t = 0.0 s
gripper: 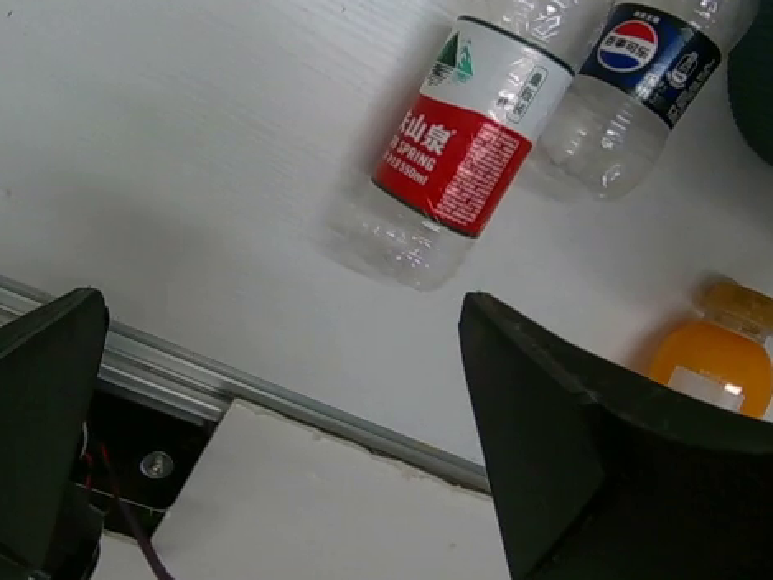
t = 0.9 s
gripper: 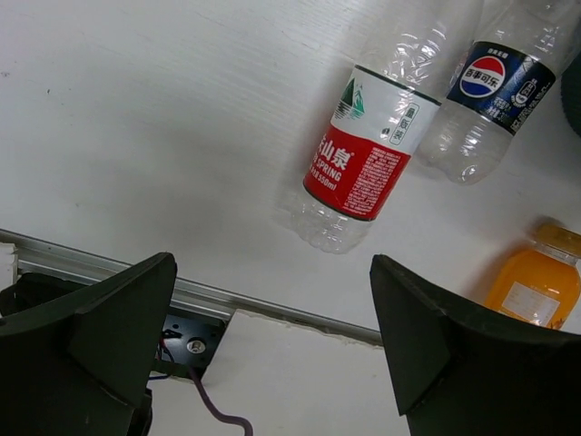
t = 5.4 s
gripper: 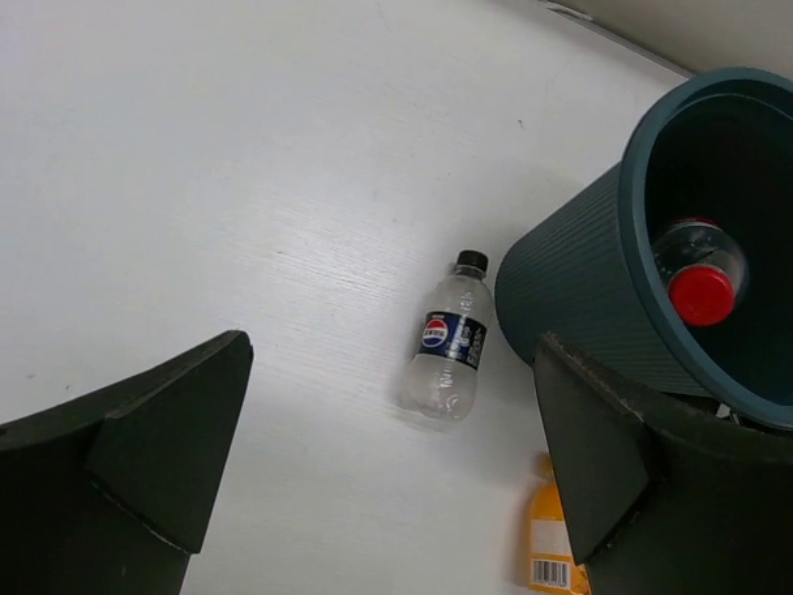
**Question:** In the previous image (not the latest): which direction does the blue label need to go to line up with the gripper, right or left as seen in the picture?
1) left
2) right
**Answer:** 1)

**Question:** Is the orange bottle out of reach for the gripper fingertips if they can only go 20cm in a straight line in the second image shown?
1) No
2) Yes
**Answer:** 2)

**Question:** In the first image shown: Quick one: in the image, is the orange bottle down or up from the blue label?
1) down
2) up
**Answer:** 1)

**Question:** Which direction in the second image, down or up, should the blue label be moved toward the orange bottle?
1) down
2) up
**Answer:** 1)

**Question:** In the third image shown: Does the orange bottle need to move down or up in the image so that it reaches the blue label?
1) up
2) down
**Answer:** 1)

